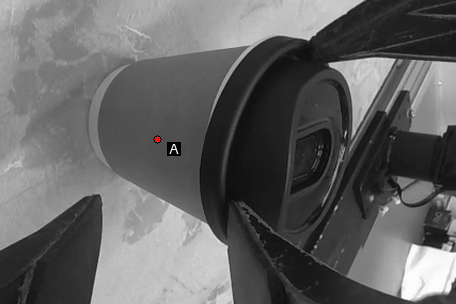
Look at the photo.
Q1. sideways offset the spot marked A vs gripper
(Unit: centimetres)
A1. 0.3 cm left

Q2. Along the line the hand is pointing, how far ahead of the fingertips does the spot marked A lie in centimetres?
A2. 3.0 cm

